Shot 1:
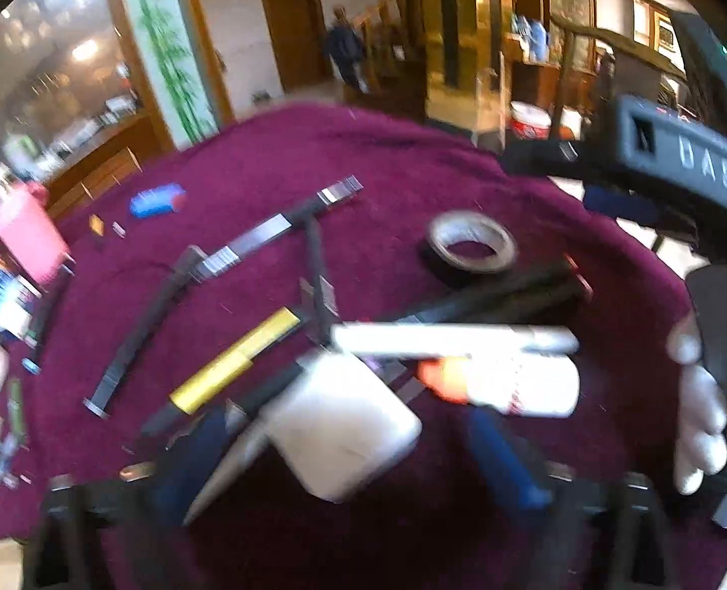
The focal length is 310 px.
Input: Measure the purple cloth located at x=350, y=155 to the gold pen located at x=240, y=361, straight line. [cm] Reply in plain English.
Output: Best guess: 26.5cm.
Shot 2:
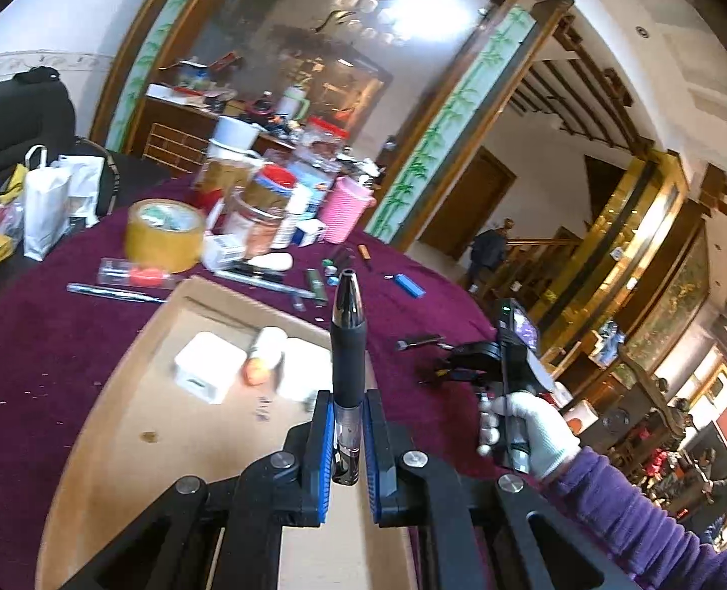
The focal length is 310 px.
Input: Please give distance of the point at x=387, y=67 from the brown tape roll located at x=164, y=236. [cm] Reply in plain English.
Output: About 142.4cm apart.
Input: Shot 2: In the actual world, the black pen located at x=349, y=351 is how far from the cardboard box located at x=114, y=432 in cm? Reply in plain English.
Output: Roughly 18.7cm.
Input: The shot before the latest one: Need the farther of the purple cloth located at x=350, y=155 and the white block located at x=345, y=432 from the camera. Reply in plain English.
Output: The purple cloth lies farther out.
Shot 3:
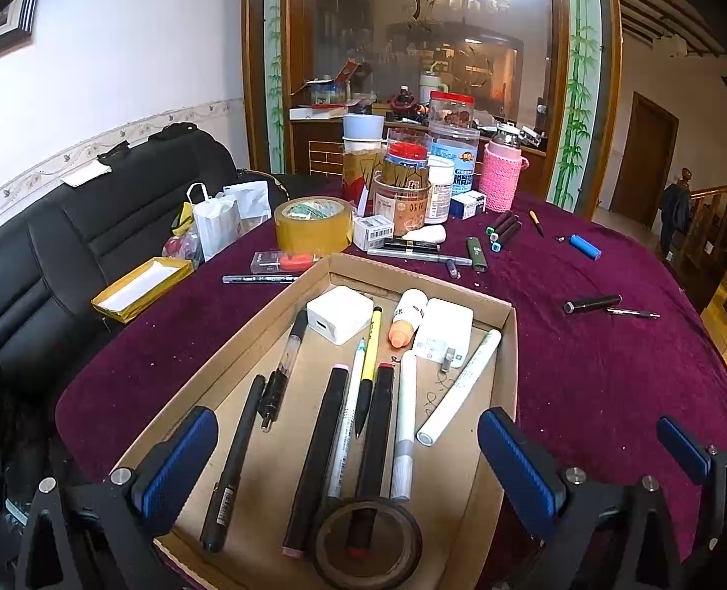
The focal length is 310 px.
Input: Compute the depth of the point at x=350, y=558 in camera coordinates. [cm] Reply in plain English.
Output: 13.1cm, roughly.
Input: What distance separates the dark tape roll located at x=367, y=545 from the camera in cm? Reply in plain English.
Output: Somewhere near 12.9cm.
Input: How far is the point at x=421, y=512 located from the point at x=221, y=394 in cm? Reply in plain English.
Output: approx 17.1cm
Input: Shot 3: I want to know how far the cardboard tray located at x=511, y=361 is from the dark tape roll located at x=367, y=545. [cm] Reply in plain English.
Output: Roughly 17.6cm in a straight line.
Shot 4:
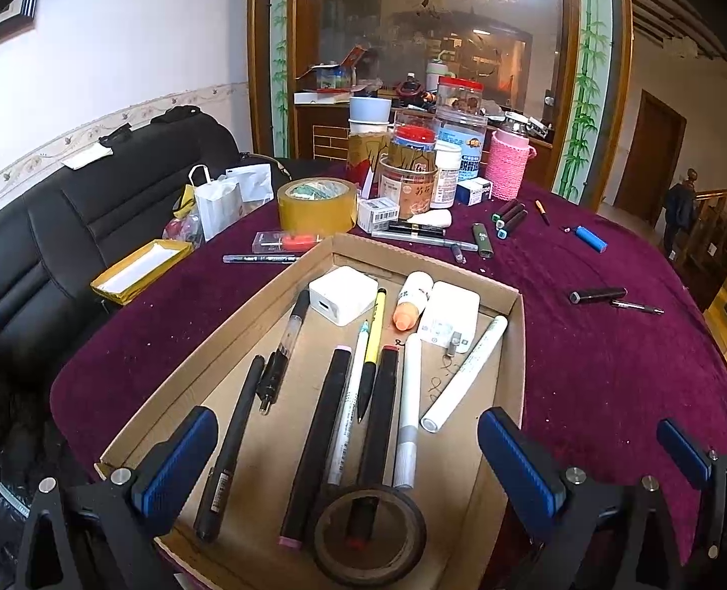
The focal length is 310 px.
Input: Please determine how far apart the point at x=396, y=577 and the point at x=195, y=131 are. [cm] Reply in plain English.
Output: It comes to 152.5cm.
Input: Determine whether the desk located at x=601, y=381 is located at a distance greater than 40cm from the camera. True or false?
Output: False
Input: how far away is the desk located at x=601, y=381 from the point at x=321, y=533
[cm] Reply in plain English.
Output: roughly 29.4cm
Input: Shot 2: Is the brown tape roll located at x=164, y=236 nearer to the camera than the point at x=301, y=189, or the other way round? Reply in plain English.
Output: The brown tape roll located at x=164, y=236, I think.
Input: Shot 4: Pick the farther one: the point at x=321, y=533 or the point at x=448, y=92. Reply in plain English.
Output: The point at x=448, y=92, it's more distant.
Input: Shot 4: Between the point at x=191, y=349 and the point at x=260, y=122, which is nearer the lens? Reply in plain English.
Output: The closer one is the point at x=191, y=349.
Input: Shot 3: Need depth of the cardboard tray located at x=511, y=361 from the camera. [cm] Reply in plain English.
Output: Close to 23.0cm.
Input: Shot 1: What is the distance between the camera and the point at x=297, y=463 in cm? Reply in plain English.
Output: About 11.0cm from the camera.
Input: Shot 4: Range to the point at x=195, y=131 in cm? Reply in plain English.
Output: I'd estimate 109.0cm.
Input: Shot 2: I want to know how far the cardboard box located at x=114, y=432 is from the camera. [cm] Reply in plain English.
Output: 14.4cm from the camera.
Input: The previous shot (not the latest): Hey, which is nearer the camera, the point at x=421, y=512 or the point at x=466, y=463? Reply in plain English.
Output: The point at x=421, y=512 is closest.
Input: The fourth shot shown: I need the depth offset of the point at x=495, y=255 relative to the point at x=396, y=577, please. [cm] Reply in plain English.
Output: Roughly 29.4cm.
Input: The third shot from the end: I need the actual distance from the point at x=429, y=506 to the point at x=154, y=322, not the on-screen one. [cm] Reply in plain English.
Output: Approximately 23.9cm.
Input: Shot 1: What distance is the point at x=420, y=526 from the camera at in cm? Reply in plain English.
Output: Its depth is about 10.1cm.
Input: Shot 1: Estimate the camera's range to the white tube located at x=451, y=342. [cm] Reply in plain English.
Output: Somewhere near 13.8cm.
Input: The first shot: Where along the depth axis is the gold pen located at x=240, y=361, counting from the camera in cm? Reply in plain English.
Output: It's about 15.7cm away.
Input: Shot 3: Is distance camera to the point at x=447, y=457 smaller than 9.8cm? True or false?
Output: False
